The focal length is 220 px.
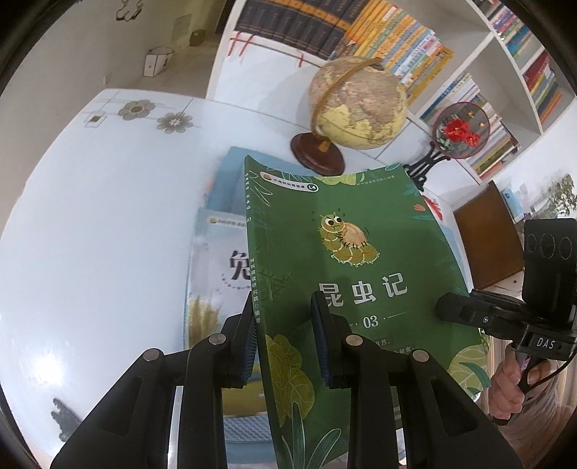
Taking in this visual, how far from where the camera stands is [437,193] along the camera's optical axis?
0.71 m

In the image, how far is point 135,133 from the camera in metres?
0.32

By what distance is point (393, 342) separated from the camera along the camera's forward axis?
12.1 centimetres

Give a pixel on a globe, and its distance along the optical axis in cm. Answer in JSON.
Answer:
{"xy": [359, 103], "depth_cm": 27.9}

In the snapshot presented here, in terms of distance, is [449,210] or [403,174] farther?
[449,210]

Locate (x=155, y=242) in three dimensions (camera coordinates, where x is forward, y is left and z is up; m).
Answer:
(0.260, 0.174, -0.004)

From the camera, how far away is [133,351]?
0.19 meters

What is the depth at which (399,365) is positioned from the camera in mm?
64

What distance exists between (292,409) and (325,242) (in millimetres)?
113

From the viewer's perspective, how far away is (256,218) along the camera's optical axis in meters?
0.14

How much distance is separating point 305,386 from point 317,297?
0.05 meters

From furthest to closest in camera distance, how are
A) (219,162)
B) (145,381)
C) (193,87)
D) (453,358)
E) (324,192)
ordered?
(193,87) → (219,162) → (324,192) → (453,358) → (145,381)

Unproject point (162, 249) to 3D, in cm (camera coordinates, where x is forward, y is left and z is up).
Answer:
(26.0, 16.4, -1.3)

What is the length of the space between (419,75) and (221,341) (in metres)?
0.67

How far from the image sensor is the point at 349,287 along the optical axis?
0.14 meters

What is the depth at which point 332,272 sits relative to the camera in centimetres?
14.7

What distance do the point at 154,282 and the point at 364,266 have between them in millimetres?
239

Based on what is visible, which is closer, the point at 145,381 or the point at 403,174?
the point at 145,381

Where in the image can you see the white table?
(90, 224)
